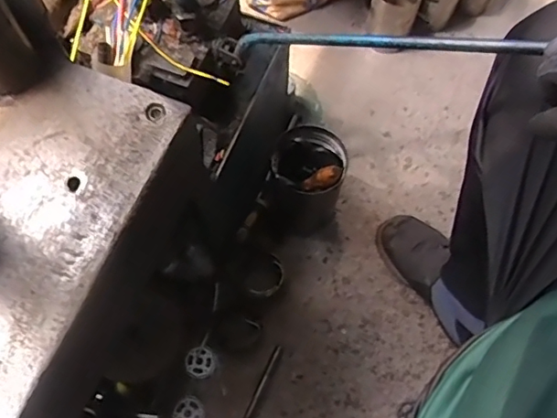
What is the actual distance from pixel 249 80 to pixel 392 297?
0.431m

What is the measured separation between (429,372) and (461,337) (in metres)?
0.087

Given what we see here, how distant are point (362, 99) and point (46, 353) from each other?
0.797m

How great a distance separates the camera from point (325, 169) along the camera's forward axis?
2.582 feet

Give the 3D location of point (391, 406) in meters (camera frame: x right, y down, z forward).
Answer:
(0.177, 0.309, 0.817)

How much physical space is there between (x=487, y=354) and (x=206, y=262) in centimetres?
48.2

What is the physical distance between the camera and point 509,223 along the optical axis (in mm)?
538

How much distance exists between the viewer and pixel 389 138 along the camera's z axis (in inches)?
39.76

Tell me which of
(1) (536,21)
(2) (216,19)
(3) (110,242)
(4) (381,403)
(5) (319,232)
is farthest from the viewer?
(5) (319,232)

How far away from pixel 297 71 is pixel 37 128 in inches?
25.41

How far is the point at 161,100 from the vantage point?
51.7 centimetres

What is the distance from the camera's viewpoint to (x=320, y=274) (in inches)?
35.31

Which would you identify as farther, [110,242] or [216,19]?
[216,19]

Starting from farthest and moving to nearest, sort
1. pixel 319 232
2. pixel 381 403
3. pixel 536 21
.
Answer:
pixel 319 232, pixel 381 403, pixel 536 21

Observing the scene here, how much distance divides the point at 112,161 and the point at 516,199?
397 mm

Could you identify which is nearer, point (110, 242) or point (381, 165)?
point (110, 242)

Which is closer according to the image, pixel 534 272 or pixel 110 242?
pixel 110 242

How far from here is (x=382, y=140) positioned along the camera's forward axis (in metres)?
1.007

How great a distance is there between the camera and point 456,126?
1.020 metres

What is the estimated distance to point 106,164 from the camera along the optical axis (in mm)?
487

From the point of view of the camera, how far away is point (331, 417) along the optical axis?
812 millimetres

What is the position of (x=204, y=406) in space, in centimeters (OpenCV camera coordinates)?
(-11.6, 30.8, 81.0)

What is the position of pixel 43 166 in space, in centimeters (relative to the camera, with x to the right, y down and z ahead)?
(-21.8, -4.0, 48.3)
